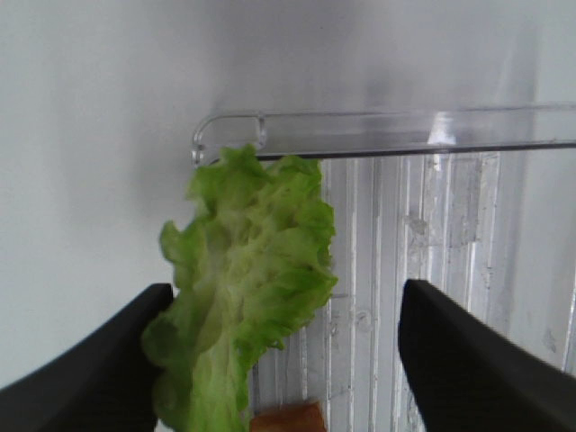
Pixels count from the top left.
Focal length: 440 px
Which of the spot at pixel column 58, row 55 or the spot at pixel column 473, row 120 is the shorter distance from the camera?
The spot at pixel column 58, row 55.
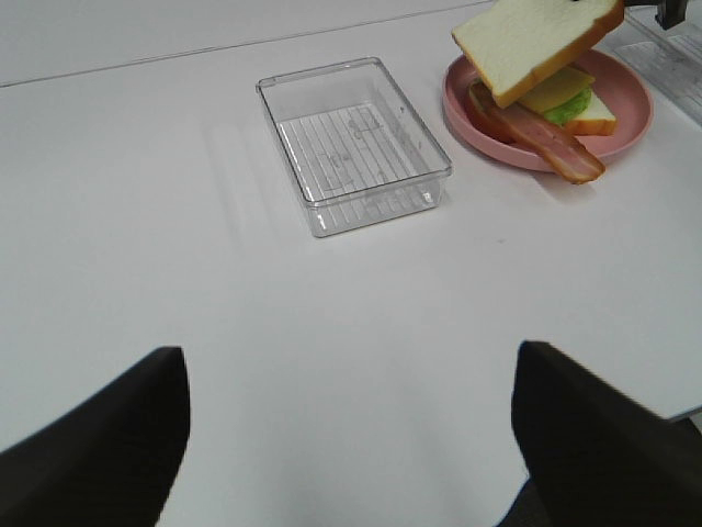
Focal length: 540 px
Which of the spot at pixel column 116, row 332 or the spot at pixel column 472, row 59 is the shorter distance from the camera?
The spot at pixel column 116, row 332.
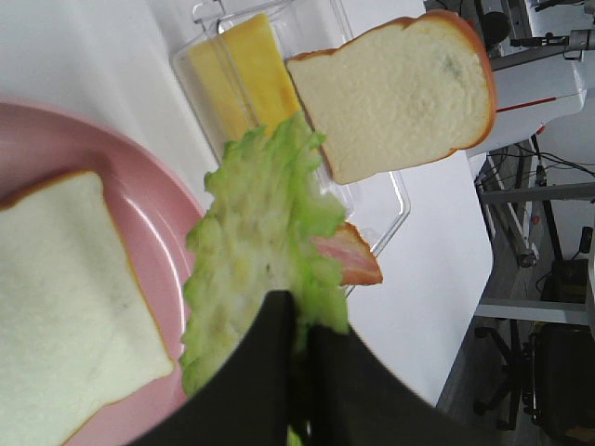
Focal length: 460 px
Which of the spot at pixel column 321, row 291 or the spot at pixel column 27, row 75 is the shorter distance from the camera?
The spot at pixel column 321, row 291.
